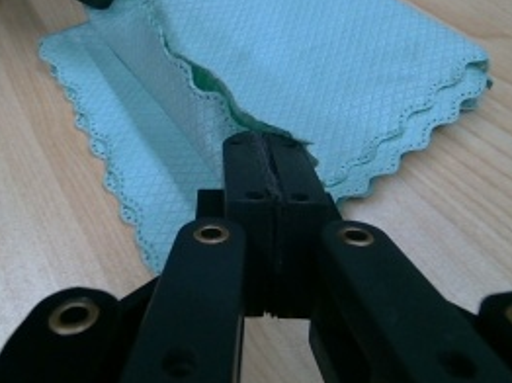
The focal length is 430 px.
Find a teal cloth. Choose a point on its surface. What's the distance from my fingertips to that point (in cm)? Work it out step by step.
Where the fingertips would meet: at (257, 178), depth ≈ 11.2 cm
Teal cloth: at (251, 40), depth ≈ 15.0 cm
Ahead = object depth − fingertip depth = 15.0 − 11.2 = 3.8 cm
Right of the fingertips ≈ 0.1 cm
Down from the fingertips ≈ -4.7 cm
Straight-line distance = √(ahead² + right² + down²) = √(3.8² + 0.1² + (-4.7)²) = 6.0 cm
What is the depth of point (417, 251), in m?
0.12
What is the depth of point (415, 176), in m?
0.13
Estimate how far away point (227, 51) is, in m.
0.15
